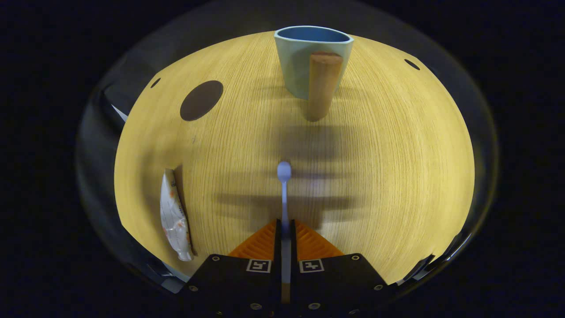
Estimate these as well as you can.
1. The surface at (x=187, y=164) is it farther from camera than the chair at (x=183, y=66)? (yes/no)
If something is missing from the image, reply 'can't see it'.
can't see it
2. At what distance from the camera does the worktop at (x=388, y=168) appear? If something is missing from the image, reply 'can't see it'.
approximately 134 mm
